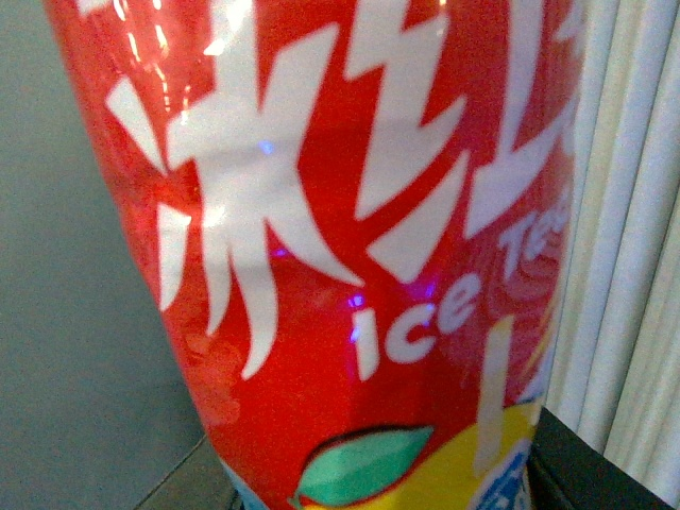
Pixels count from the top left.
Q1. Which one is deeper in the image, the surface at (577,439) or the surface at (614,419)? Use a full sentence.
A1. In this photo, of the surface at (614,419) and the surface at (577,439), the more distant one is the surface at (614,419).

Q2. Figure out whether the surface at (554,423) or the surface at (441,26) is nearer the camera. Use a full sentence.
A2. Between the surface at (441,26) and the surface at (554,423), the one closer to the camera is the surface at (441,26).

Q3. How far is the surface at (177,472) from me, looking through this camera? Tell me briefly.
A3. The depth of the surface at (177,472) is 6.3 cm.

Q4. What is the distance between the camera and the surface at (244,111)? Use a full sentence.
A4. From the viewpoint of this photo, the surface at (244,111) is 5.1 cm away.

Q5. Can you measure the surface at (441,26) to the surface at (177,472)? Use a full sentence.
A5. Between the surface at (441,26) and the surface at (177,472), the distance is 7.1 cm.

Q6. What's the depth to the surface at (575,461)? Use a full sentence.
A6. Looking through the camera, the surface at (575,461) is about 6.6 cm away.

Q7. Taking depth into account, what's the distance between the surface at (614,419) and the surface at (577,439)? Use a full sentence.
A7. The 3D distance between the surface at (614,419) and the surface at (577,439) comes to 44.7 cm.

